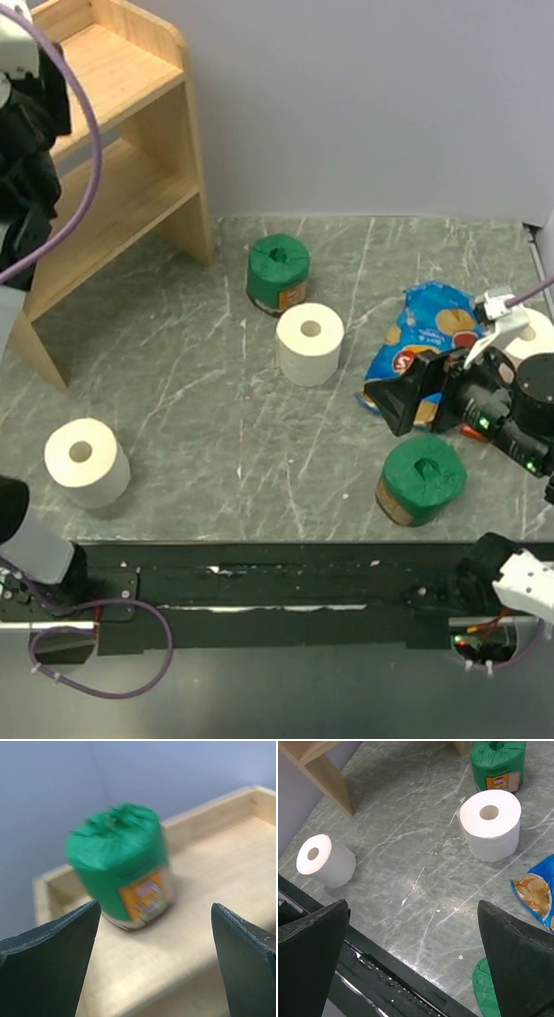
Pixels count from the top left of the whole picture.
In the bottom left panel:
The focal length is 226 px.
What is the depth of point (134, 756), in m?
0.439
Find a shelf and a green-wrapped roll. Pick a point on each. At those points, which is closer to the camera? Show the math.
Shelf: at (256, 873), depth ≈ 31.7 cm
Green-wrapped roll: at (119, 864), depth ≈ 21.2 cm
Comparison: 21.2 < 31.7
Closer to the camera: green-wrapped roll
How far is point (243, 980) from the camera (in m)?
0.091
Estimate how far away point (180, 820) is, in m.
0.361
